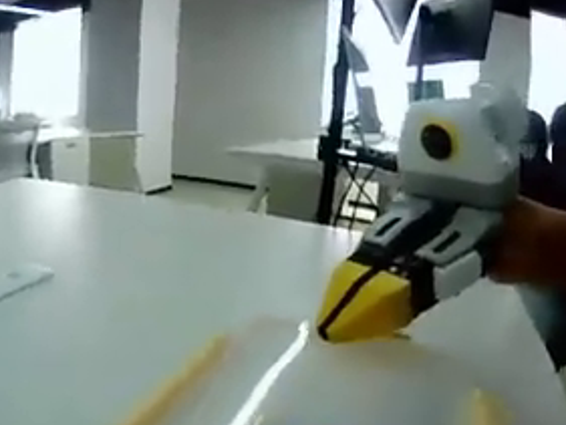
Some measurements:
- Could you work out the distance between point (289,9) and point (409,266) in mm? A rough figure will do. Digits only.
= 5145
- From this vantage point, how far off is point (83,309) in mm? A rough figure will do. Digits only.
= 383
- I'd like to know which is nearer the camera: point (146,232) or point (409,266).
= point (409,266)
